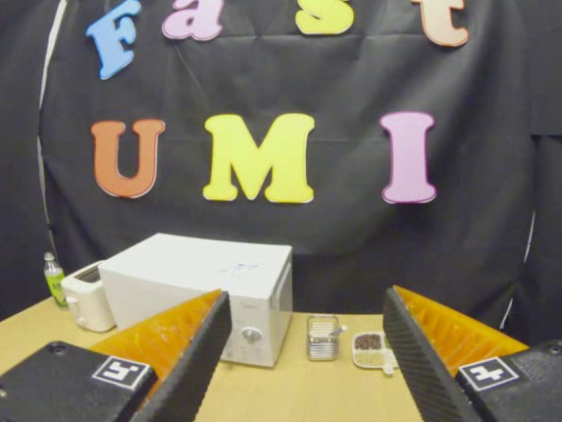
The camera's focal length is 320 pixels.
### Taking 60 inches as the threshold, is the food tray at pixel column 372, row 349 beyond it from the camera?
nope

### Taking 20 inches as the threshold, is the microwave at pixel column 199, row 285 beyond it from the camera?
yep

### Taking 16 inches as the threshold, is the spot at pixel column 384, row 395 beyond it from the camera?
yep

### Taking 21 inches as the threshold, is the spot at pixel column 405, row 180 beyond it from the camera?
yep

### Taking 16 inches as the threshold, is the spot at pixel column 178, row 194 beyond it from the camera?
yep

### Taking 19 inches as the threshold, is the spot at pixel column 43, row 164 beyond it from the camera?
yep

